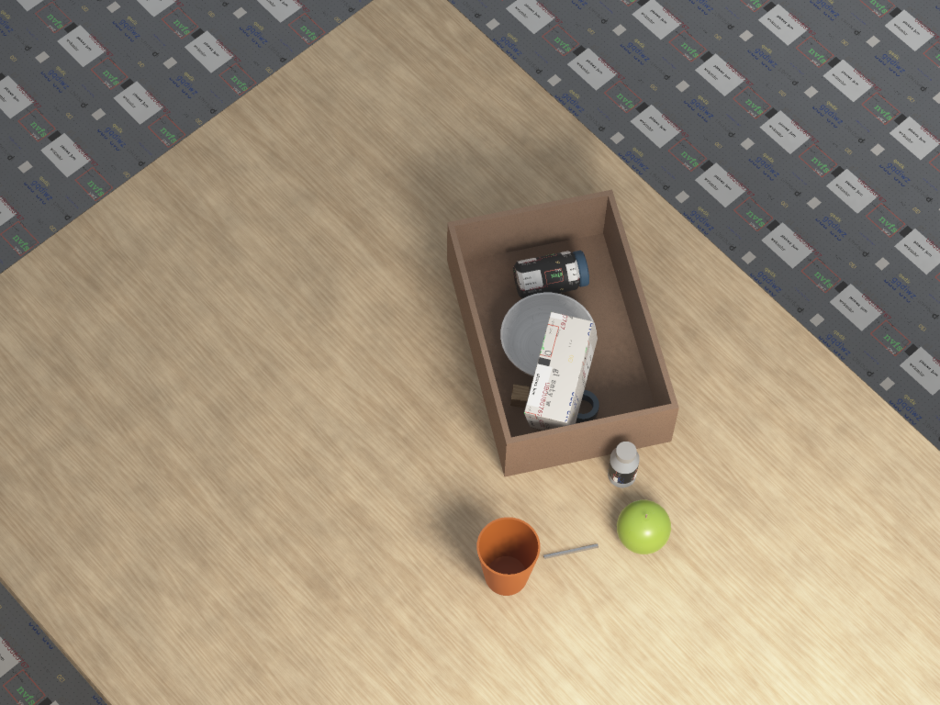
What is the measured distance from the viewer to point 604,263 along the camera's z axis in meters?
3.562

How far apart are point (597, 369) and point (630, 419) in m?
0.181

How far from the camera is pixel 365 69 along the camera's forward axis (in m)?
3.722

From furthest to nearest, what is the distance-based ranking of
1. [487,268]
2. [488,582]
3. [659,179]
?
[659,179], [487,268], [488,582]

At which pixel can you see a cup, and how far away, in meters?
[508,554], 3.336 meters

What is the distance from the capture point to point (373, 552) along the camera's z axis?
10.972 feet

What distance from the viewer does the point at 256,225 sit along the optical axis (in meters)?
3.588

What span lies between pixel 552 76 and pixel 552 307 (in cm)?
119.7

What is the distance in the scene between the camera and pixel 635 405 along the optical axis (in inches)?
135.97

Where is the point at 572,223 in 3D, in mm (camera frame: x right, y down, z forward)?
(159, -201, 3535)

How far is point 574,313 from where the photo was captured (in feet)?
11.465

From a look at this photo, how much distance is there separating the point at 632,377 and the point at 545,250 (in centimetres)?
25.7

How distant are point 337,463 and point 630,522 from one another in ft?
1.486

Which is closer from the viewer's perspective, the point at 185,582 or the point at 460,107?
the point at 185,582

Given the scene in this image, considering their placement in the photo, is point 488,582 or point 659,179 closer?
point 488,582

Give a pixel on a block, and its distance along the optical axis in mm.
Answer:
[520, 396], 3430 mm

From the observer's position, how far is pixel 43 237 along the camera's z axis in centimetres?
441.2

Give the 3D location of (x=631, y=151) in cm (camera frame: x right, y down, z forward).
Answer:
(32.1, -40.1, 451.8)

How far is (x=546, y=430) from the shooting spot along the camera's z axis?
330.4 cm
